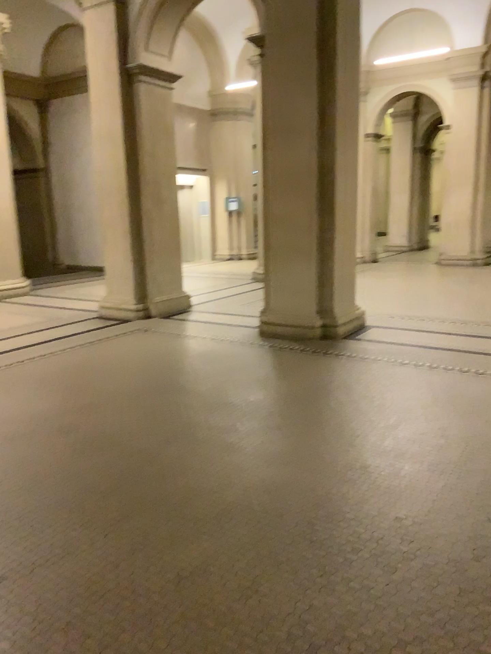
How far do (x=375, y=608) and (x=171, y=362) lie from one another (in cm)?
332

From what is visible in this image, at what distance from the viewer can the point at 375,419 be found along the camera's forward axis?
11.9 feet

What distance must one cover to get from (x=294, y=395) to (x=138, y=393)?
3.94 ft

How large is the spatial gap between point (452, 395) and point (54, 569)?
2975 mm

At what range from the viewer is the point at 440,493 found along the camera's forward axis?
2.65 meters

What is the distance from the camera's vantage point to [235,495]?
8.81ft

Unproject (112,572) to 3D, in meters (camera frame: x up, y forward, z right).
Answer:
(-0.99, 2.13, -0.52)

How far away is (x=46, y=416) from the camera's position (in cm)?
380

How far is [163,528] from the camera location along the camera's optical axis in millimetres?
2410

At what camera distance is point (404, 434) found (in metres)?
3.37

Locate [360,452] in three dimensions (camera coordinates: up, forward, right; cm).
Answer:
(-76, 314, 67)

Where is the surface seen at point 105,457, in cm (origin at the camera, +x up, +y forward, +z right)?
(-79, 313, -80)

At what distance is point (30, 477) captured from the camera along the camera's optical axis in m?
2.92

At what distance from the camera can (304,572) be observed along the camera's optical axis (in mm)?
2098

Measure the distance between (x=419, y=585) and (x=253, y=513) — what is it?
80cm

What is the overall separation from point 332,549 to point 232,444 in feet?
3.78

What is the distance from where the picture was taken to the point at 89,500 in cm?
266

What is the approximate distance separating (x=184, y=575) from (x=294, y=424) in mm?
1608
